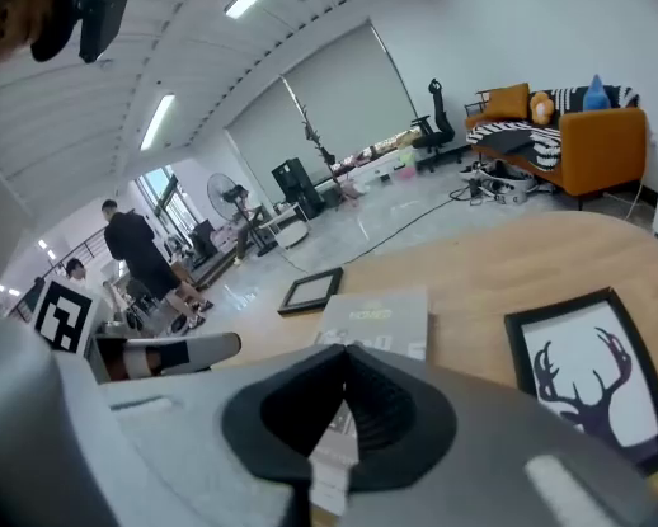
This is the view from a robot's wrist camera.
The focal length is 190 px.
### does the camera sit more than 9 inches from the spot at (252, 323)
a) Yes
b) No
a

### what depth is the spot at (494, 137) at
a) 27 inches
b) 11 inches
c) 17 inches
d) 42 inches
d

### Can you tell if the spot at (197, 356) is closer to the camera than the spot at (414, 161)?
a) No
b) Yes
b

